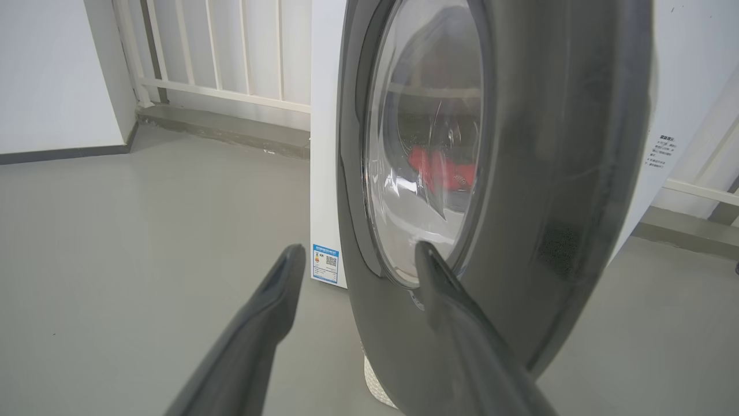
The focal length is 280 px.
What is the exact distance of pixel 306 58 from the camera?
1.13 m

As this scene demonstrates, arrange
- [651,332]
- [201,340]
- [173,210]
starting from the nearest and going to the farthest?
[201,340] < [651,332] < [173,210]

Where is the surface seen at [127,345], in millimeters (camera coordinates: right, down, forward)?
(-499, 253, 553)

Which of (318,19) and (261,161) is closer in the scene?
(318,19)

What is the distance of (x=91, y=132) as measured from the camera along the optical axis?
3.773 feet

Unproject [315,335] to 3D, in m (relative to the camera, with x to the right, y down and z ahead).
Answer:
(-0.124, 0.255, 0.630)

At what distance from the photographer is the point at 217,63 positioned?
1.23 meters

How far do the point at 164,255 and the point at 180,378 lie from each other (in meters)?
0.41

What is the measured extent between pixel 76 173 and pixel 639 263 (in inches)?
87.87

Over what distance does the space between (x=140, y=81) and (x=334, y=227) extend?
1.41m

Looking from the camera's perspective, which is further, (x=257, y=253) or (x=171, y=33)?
(x=171, y=33)

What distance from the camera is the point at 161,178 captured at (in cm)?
111.6

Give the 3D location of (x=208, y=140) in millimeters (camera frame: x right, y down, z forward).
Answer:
(-867, -441, 1481)

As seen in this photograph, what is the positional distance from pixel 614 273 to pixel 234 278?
122.0cm

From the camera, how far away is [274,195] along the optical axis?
1.09m

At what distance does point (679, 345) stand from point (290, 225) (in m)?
1.16

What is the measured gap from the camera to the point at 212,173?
1.19 meters

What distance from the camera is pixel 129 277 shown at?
69.6 centimetres

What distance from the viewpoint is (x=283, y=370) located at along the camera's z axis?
1.832 feet

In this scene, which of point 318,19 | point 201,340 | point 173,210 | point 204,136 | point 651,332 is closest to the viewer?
point 318,19

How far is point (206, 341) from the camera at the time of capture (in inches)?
23.03

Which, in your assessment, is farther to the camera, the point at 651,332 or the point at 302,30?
the point at 302,30

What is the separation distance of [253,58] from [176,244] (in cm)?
86.1
